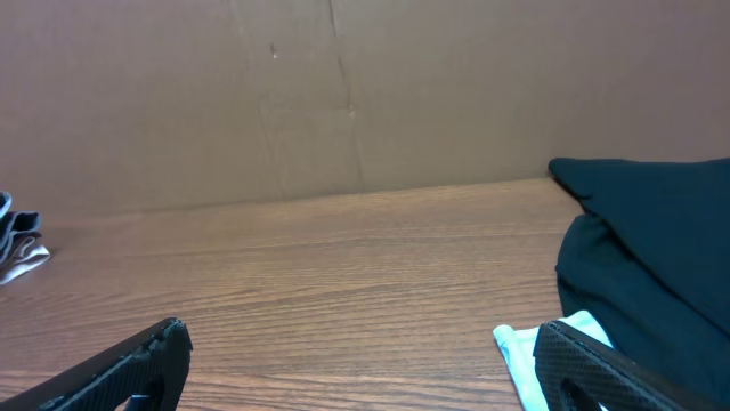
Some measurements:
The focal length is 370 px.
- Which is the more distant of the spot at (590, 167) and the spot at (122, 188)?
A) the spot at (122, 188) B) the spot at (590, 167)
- A
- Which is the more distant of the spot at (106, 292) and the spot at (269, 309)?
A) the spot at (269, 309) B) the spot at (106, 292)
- B
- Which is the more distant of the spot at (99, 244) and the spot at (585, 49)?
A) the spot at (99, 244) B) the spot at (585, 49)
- A
